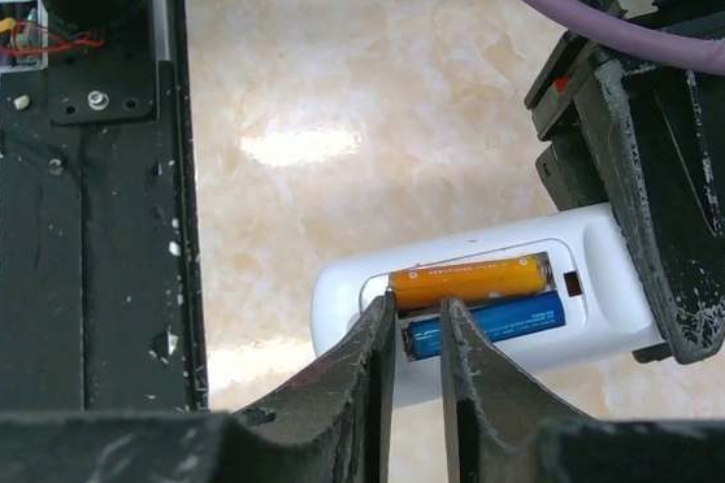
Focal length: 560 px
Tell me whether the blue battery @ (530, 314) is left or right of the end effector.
right
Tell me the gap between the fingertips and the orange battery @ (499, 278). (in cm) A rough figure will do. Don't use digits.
two centimetres
